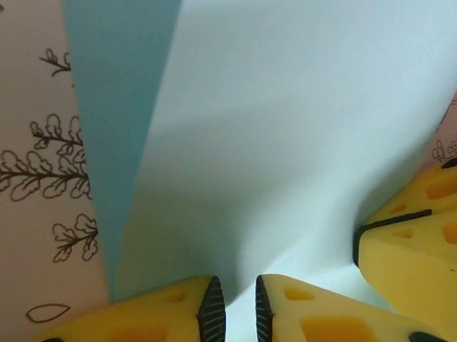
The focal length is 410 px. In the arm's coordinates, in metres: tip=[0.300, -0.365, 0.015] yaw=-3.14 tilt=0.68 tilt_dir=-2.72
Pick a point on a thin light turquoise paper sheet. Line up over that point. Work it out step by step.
Thin light turquoise paper sheet: at (339, 8)
Going straight down, the gripper lands at: (229, 287)
Offset right in the image ≈ 0.033 m
Offset up in the image ≈ 0.064 m
Image right, in the arm's axes = (cos(yaw), sin(yaw)) = (cos(-3.14), sin(-3.14)) = (-1.000, -0.002)
Image up, in the arm's axes = (-sin(yaw), cos(yaw)) = (0.002, -1.000)
Move = offset right × image right + offset up × image up = 0.033 × (-1.000, -0.002) + 0.064 × (0.002, -1.000) = (-0.033, -0.064) m
Target = tip + move = (0.300, -0.365) + (-0.033, -0.064) = (0.267, -0.429) m
Length of the move = √((-0.033)² + (-0.064)²) = 0.072 m
Lined up before the move (within 0.02 m)? 0.072 ≥ 0.02, so no
